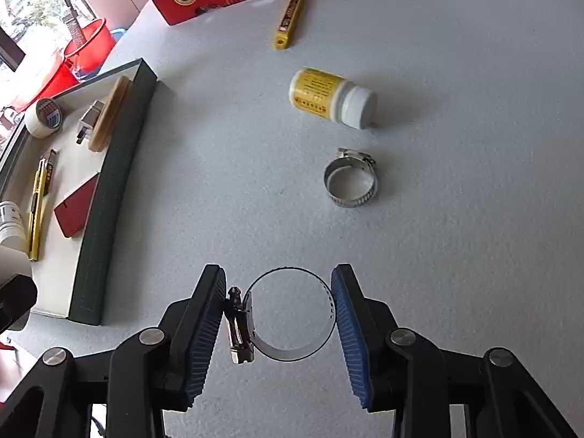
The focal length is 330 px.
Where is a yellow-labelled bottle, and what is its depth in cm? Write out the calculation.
Pixel: (333, 97)
Edge pixels: (290, 83), (374, 112)
Span in the image = √((374 - 290)² + (112 - 83)²) = 89 px
Real span ≈ 6.7 cm
Distance from the camera = focal length × real span / span in the image = 330 × 6.7 / 89 = 24.8 cm
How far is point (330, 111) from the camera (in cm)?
23.5
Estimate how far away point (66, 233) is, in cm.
27.3
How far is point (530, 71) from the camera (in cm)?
22.4
